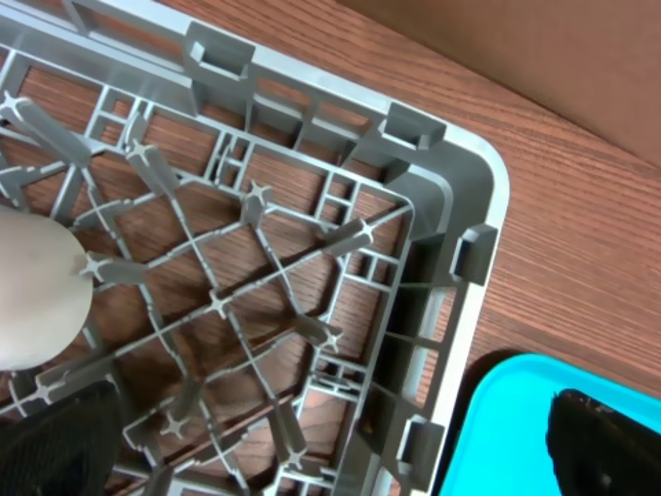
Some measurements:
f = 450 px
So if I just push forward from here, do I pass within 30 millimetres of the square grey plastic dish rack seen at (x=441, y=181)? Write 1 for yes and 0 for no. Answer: 0
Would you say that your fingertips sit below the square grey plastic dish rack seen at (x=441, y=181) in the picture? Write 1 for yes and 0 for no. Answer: 1
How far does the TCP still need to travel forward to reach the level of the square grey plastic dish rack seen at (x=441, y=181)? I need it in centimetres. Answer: 17.4
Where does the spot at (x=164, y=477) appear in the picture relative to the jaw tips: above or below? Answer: below
